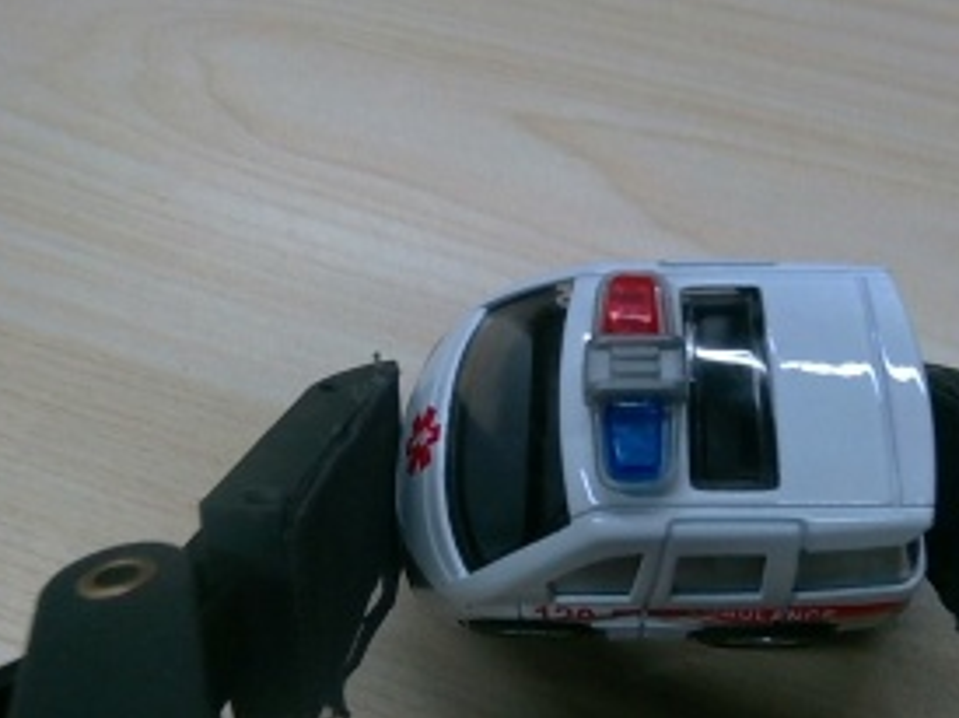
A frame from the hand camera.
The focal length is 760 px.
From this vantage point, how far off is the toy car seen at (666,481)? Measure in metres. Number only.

0.065

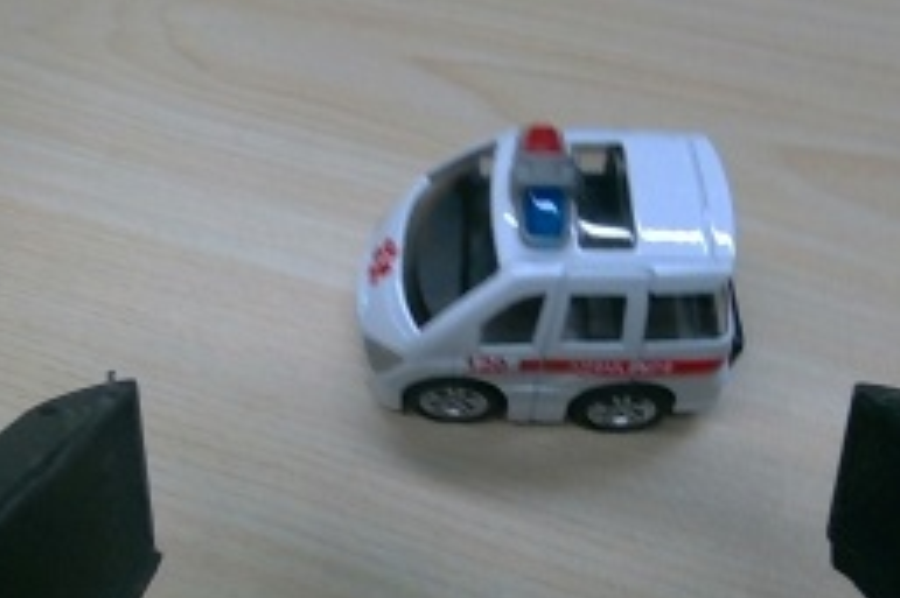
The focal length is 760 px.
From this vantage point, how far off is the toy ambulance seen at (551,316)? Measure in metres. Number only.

0.113

